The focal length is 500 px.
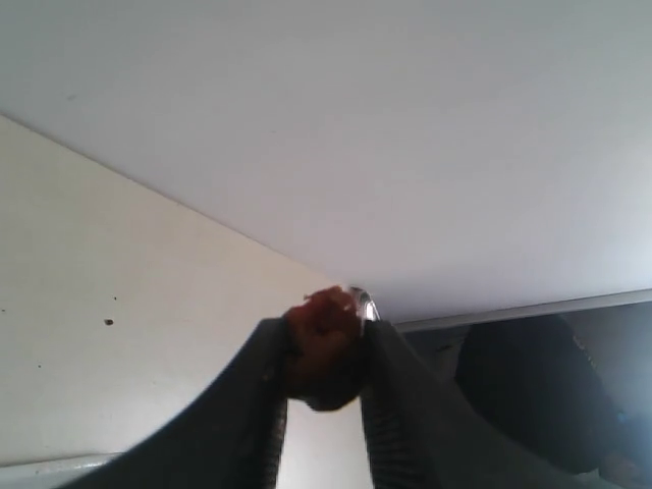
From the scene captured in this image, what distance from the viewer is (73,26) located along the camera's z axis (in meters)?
0.237

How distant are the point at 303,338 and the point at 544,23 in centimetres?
23.4

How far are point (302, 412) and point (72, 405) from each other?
13.69 inches

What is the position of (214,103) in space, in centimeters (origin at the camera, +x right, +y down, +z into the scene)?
(-6.7, -7.2, 30.7)

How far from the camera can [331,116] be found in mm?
335

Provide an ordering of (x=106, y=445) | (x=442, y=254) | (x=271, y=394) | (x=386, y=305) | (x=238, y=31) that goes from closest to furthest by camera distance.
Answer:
(x=271, y=394) < (x=238, y=31) < (x=106, y=445) < (x=442, y=254) < (x=386, y=305)

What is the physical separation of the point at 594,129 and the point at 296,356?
0.371m

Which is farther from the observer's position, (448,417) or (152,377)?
(152,377)

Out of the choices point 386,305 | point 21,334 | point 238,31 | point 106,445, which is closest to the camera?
point 238,31

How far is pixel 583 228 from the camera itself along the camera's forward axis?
688 millimetres

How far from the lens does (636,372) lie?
1621mm

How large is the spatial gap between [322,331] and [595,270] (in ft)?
3.455

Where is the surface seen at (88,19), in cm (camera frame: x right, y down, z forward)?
(-10.9, -9.3, 23.4)

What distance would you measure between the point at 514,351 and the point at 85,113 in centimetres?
152.1

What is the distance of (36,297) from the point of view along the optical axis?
28.9 cm

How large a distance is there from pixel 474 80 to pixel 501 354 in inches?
55.72

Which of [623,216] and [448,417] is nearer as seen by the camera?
[448,417]

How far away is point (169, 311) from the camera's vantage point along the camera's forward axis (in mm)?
400

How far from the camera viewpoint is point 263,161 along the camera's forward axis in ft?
1.274

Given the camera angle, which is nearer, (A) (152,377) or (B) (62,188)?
(B) (62,188)

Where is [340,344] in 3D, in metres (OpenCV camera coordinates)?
(0.004, 0.027, 0.110)

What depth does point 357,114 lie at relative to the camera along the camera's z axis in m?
0.335

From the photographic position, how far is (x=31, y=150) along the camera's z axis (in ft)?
1.004
